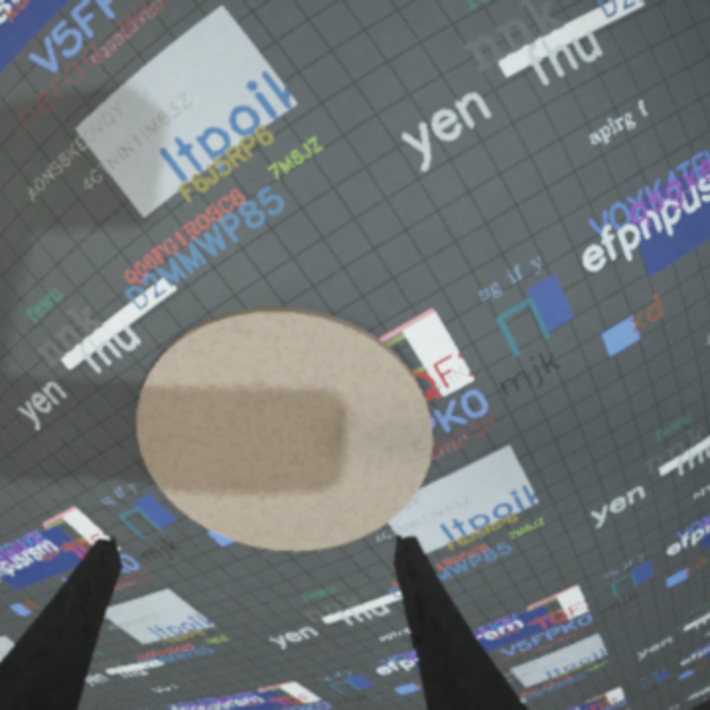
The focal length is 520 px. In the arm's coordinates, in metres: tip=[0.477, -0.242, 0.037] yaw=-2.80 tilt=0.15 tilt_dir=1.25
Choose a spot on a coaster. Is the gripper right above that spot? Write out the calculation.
Coaster: at (284, 428)
Spot straight below the gripper: (280, 412)
Gap right in the picture ≈ 0.002 m
Gap up in the picture ≈ -0.007 m
Picture right, in the arm's axes = (cos(yaw), sin(yaw)) = (cos(-2.80), sin(-2.80)) = (-0.942, -0.335)
Picture up, in the arm's axes = (-sin(yaw), cos(yaw)) = (0.335, -0.942)
Move = gap right × picture right + gap up × picture up = 0.002 × (-0.942, -0.335) + (-0.007) × (0.335, -0.942) = (-0.004, 0.006) m
New position = tip + move = (0.477, -0.242) + (-0.004, 0.006) = (0.473, -0.236) m
Length of the move = √((-0.004)² + 0.006²) = 0.007 m
Lined up (within 0.02 m)? 0.007 < 0.02, so yes
